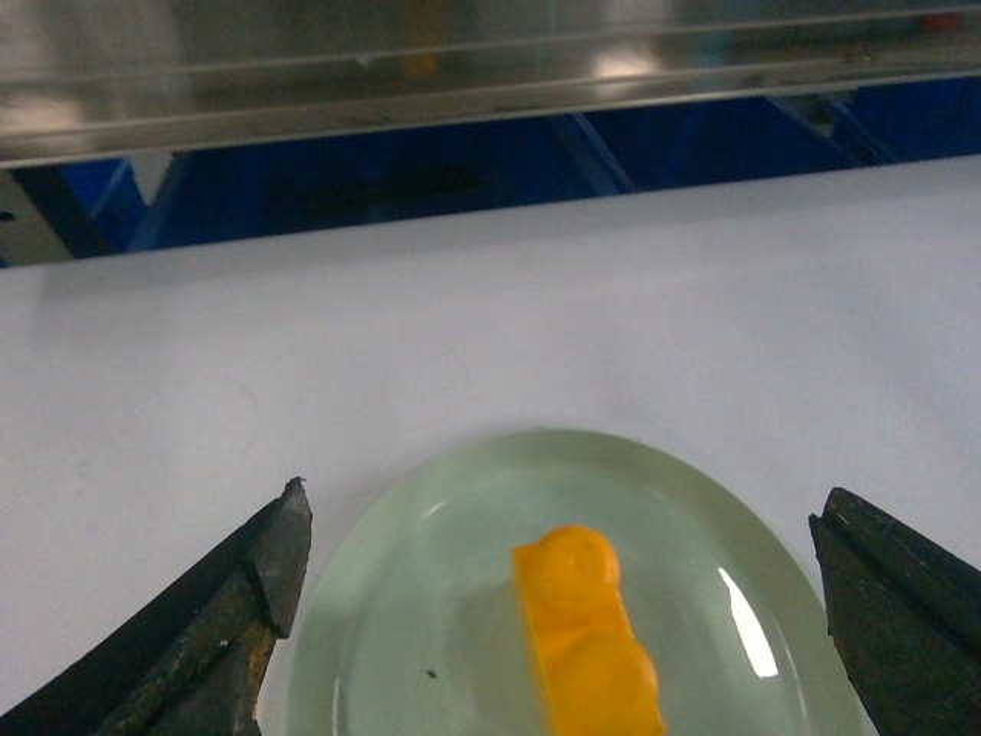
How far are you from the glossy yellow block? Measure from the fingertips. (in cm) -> 8.5 centimeters.
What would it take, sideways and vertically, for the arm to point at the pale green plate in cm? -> 4.0 centimeters to the left and 11.9 centimeters down.
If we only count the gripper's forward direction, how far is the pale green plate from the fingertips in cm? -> 6.2 centimeters.
